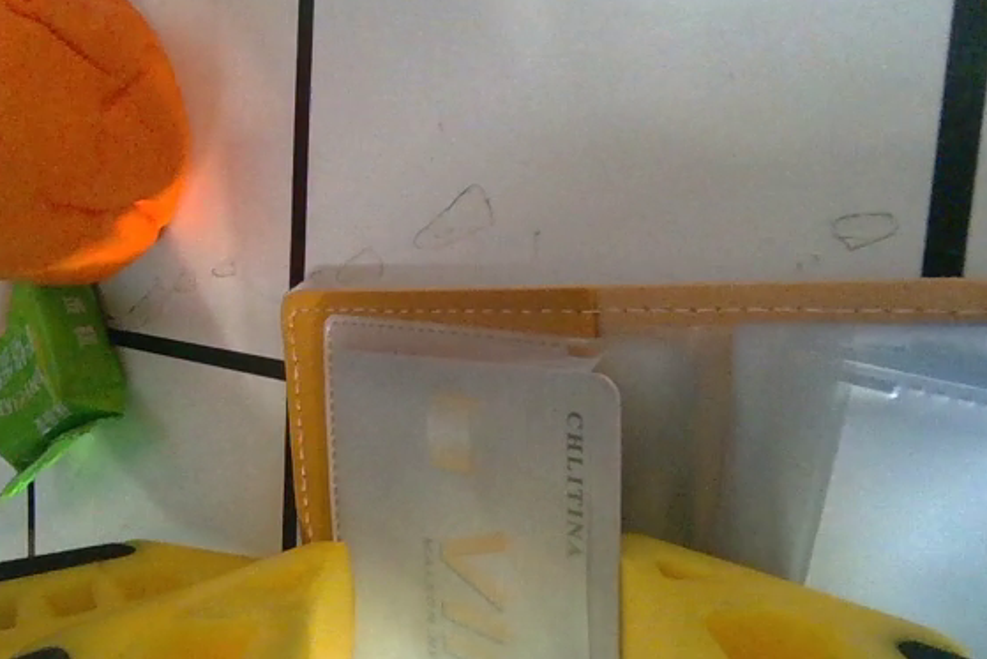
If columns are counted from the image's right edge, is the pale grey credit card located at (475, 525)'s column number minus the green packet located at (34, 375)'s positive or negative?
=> negative
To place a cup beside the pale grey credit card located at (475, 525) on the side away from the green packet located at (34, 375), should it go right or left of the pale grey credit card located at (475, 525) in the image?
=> right
